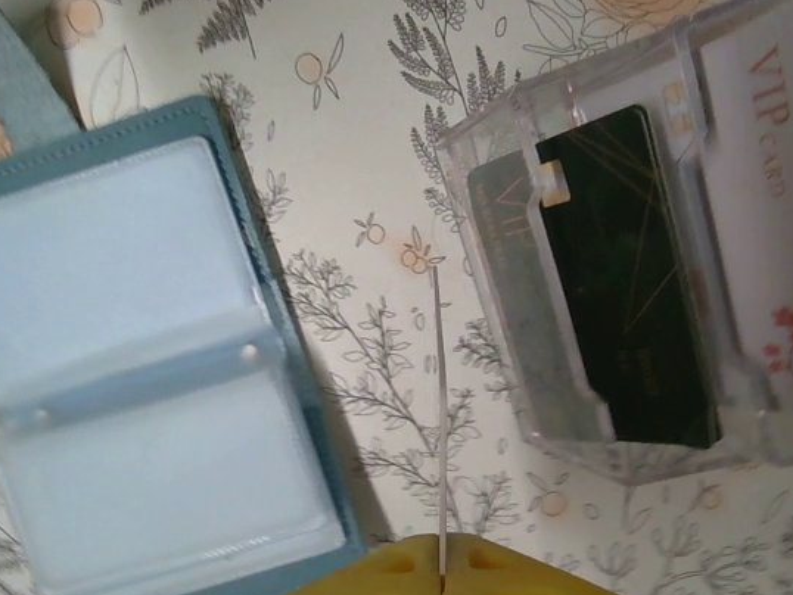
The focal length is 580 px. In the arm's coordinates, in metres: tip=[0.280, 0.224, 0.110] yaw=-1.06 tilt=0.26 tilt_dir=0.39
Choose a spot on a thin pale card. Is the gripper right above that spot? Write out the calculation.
Thin pale card: pixel (442, 445)
Where the gripper would land: (425, 400)
Offset right in the image ~ 0.006 m
Offset up in the image ~ -0.015 m
Image right, in the arm's axes = (cos(yaw), sin(yaw)) = (cos(-1.06), sin(-1.06)) = (0.489, -0.872)
Image up, in the arm's axes = (-sin(yaw), cos(yaw)) = (0.872, 0.489)
Move = offset right * image right + offset up * image up = 0.006 * (0.489, -0.872) + (-0.015) * (0.872, 0.489) = (-0.010, -0.013) m
Goal = tip + move = (0.280, 0.224) + (-0.010, -0.013) = (0.270, 0.211) m
Length of the move = sqrt((-0.010)**2 + (-0.013)**2) = 0.016 m
Lined up (within 0.02 m)? 0.016 < 0.02, so yes
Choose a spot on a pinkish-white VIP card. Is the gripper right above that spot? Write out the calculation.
Pinkish-white VIP card: pixel (792, 212)
Where the gripper would land: (425, 400)
Offset right in the image ~ 0.082 m
Offset up in the image ~ 0.057 m
Image right, in the arm's axes = (cos(yaw), sin(yaw)) = (cos(-1.06), sin(-1.06)) = (0.489, -0.872)
Image up, in the arm's axes = (-sin(yaw), cos(yaw)) = (0.872, 0.489)
Move = offset right * image right + offset up * image up = 0.082 * (0.489, -0.872) + 0.057 * (0.872, 0.489) = (0.090, -0.044) m
Goal = tip + move = (0.280, 0.224) + (0.090, -0.044) = (0.370, 0.180) m
Length of the move = sqrt(0.090**2 + (-0.044)**2) = 0.100 m
Lined up (within 0.02 m)? 0.100 >= 0.02, so no
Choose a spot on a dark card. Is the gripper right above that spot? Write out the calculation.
Dark card: pixel (628, 271)
Where the gripper would land: (425, 400)
Offset right in the image ~ 0.051 m
Offset up in the image ~ 0.044 m
Image right, in the arm's axes = (cos(yaw), sin(yaw)) = (cos(-1.06), sin(-1.06)) = (0.489, -0.872)
Image up, in the arm's axes = (-sin(yaw), cos(yaw)) = (0.872, 0.489)
Move = offset right * image right + offset up * image up = 0.051 * (0.489, -0.872) + 0.044 * (0.872, 0.489) = (0.063, -0.023) m
Goal = tip + move = (0.280, 0.224) + (0.063, -0.023) = (0.343, 0.201) m
Length of the move = sqrt(0.063**2 + (-0.023)**2) = 0.067 m
Lined up (within 0.02 m)? 0.067 >= 0.02, so no
